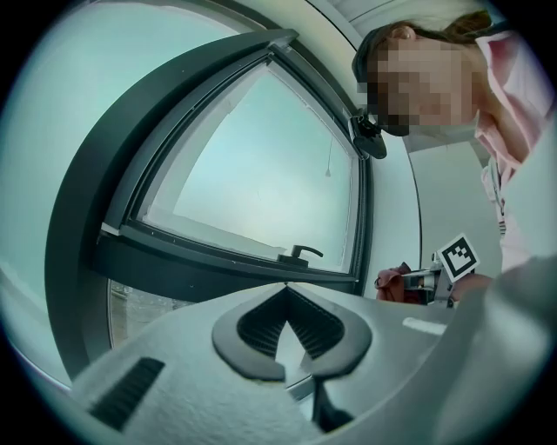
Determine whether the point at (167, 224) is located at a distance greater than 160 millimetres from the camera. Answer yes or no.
yes

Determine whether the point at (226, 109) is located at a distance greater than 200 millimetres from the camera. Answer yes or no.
yes

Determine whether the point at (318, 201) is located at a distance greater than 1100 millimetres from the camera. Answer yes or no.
no

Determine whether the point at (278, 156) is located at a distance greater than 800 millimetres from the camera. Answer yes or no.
no

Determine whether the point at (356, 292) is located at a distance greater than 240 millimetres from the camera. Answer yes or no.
yes

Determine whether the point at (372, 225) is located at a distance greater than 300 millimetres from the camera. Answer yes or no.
yes

